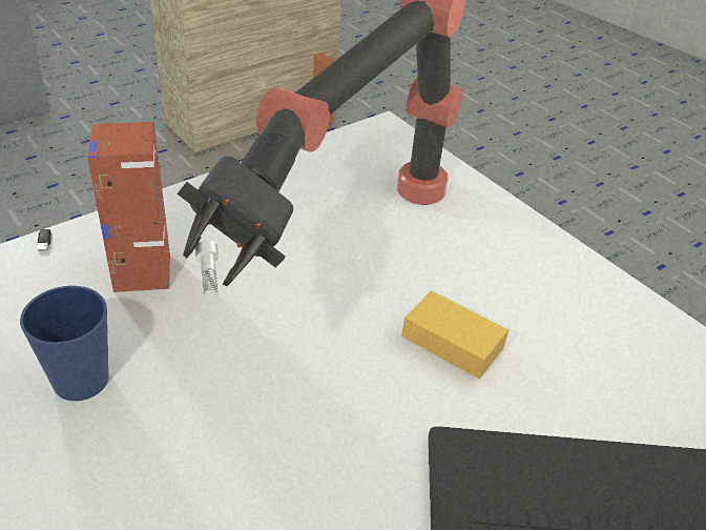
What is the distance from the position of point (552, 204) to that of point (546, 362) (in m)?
1.520

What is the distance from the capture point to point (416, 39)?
2.846 feet

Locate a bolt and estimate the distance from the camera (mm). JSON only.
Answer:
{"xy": [207, 261], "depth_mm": 612}

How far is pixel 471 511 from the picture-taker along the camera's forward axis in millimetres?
721

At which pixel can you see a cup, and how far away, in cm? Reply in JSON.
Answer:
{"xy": [68, 321], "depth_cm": 80.8}

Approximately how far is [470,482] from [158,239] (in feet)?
1.451

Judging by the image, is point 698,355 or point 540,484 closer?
point 540,484

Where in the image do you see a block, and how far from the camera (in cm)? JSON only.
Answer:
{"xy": [455, 333], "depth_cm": 86.9}

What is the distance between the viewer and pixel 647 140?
265.7 centimetres

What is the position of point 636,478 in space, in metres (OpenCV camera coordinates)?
(0.281, 0.212, 0.763)

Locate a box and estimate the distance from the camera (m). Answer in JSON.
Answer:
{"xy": [130, 204], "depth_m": 0.848}

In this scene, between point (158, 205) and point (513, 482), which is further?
point (158, 205)

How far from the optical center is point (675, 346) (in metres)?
0.924

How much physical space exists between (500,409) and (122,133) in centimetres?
51.5

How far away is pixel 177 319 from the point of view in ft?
2.960

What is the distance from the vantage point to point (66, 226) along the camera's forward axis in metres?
1.018

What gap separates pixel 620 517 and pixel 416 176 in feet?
1.780

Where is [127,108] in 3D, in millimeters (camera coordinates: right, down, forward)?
(-775, -537, 2599)

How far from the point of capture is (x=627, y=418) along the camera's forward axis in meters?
0.836

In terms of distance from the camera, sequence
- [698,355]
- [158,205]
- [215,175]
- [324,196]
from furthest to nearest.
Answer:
[324,196], [698,355], [158,205], [215,175]

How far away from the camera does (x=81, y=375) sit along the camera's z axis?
773mm
